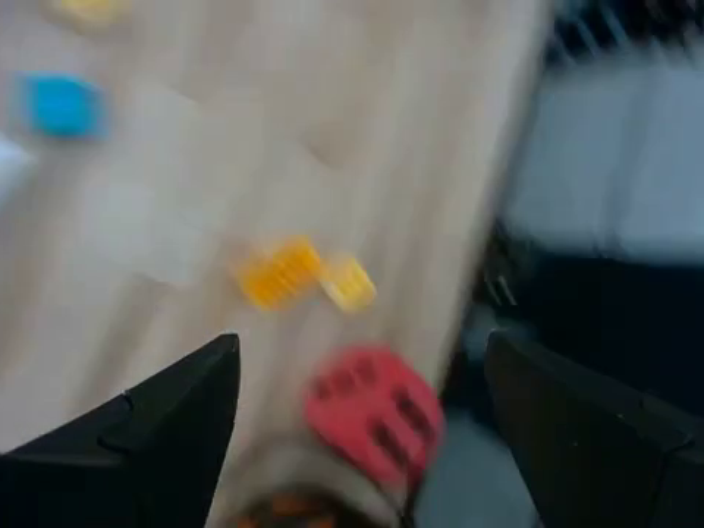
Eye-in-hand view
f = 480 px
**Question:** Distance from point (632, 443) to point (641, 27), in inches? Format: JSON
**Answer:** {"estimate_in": 31.7}

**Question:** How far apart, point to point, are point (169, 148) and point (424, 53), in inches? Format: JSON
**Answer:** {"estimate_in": 10.5}

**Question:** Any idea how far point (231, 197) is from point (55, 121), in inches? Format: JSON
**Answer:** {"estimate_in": 4.9}

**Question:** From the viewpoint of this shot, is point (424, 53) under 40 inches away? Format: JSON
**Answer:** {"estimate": true}

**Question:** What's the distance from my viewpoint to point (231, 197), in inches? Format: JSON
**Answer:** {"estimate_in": 14.0}

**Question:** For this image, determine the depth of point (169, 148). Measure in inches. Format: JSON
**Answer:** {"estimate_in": 12.9}

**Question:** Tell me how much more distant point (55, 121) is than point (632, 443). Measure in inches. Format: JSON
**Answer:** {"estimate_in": 8.0}

